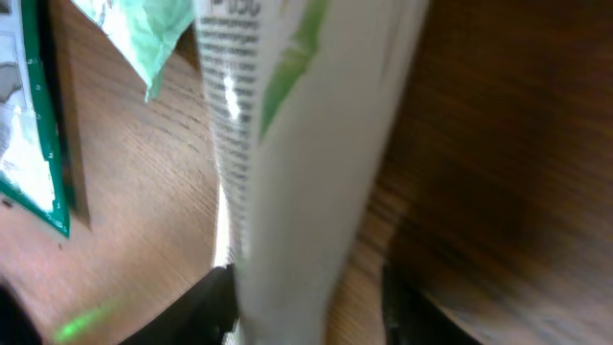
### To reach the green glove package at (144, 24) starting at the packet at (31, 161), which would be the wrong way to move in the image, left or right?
left

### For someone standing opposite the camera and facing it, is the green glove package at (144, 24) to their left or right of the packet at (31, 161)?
left

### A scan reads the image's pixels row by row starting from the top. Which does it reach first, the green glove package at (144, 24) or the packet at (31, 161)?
the green glove package

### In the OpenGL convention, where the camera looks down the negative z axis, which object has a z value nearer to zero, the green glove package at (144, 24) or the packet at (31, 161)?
the green glove package

